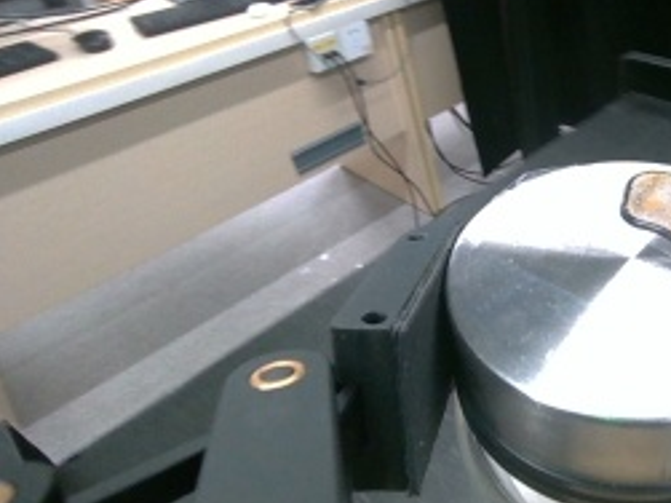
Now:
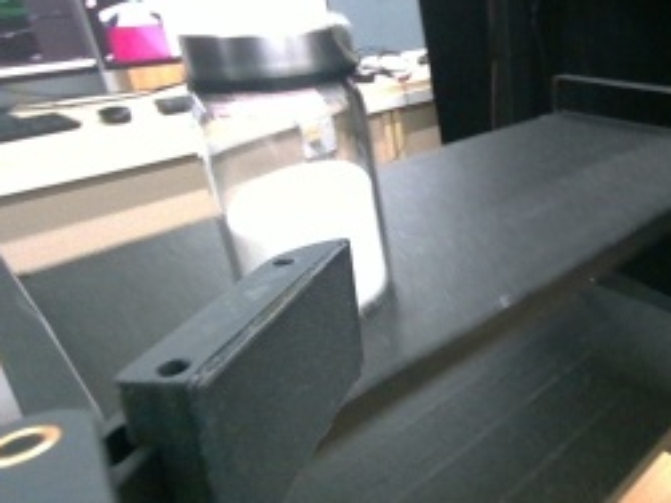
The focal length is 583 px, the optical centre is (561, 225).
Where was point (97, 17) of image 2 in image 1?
out of view
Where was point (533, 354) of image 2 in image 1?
hidden
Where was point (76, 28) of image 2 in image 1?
out of view
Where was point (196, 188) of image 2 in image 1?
[197, 119]
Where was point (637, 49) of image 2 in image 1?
out of view
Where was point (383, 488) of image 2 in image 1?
out of view
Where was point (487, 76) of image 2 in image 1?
out of view
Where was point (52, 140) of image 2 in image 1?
[33, 80]
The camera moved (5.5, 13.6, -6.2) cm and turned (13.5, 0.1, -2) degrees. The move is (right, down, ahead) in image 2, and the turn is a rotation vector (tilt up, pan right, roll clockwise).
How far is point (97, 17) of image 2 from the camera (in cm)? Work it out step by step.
Match in image 1: out of view, so can't triangulate
Estimated depth ≈ 148.1 cm
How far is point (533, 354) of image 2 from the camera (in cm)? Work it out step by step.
Match in image 1: hidden, so can't triangulate
Estimated depth ≈ 46.6 cm
